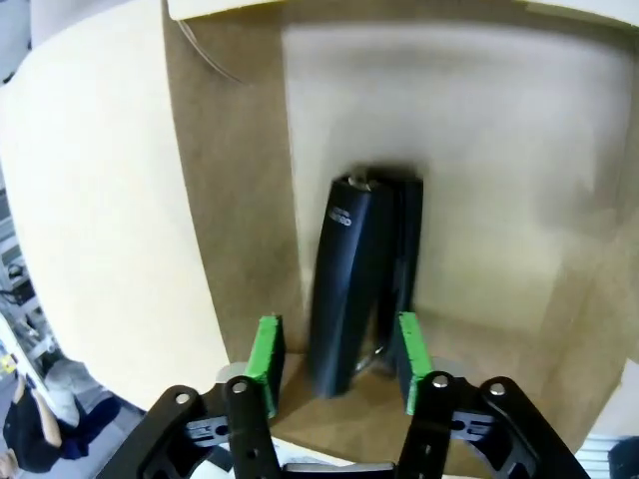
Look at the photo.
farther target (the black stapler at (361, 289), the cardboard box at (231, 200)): The black stapler
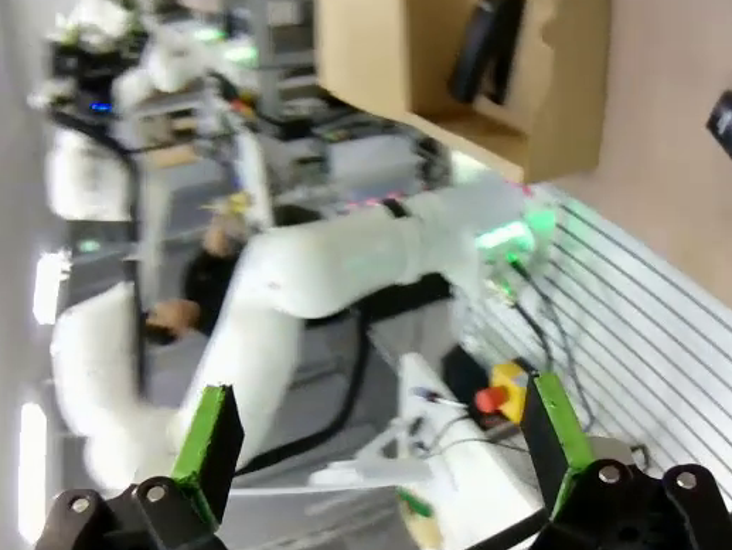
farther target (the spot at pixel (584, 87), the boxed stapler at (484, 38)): The boxed stapler at (484, 38)
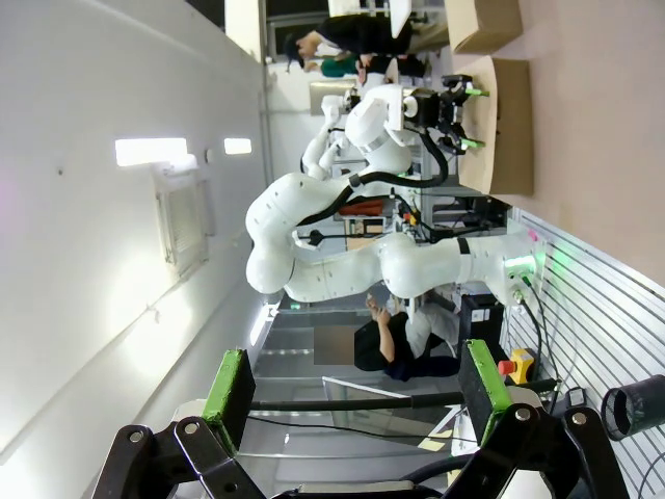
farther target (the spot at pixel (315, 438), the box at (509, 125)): The spot at pixel (315, 438)
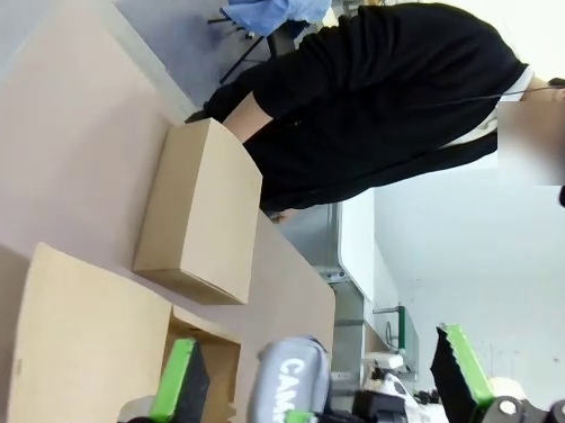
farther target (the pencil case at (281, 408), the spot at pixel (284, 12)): The spot at pixel (284, 12)
